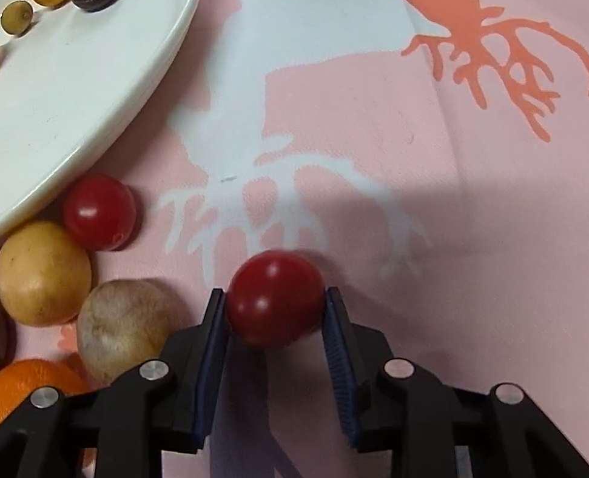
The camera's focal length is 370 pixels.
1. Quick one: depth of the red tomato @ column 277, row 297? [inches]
4.3in.
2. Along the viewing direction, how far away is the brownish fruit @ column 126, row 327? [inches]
4.2in.
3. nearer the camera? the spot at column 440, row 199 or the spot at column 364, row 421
The spot at column 364, row 421.
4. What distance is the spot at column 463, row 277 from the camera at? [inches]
4.8in.
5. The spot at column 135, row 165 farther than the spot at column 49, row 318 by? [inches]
1.3in.
